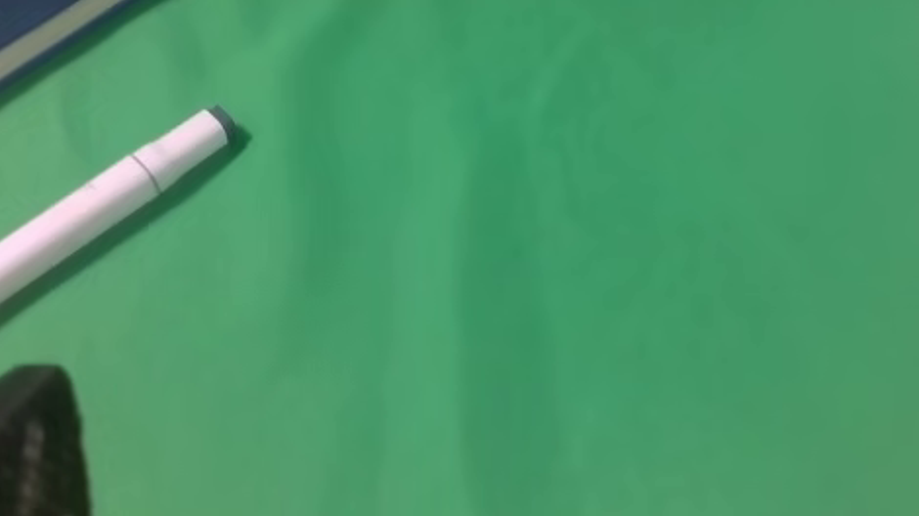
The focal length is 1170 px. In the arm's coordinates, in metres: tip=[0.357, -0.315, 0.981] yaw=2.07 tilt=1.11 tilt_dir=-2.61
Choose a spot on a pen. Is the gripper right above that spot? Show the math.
Pen: pixel (43, 231)
Where the gripper would land: below the picture
Gap right in the picture ~ -0.170 m
Gap up in the picture ~ 0.183 m
Picture right, in the arm's axes = (cos(yaw), sin(yaw)) = (cos(2.07), sin(2.07)) = (-0.479, 0.878)
Picture up, in the arm's axes = (-sin(yaw), cos(yaw)) = (-0.878, -0.479)
Move = gap right * picture right + gap up * picture up = -0.170 * (-0.479, 0.878) + 0.183 * (-0.878, -0.479) = (-0.079, -0.237) m
New position = tip + move = (0.357, -0.315) + (-0.079, -0.237) = (0.278, -0.552) m
Distance to move = sqrt((-0.079)**2 + (-0.237)**2) = 0.250 m
Lined up (within 0.02 m)? 0.250 >= 0.02, so no
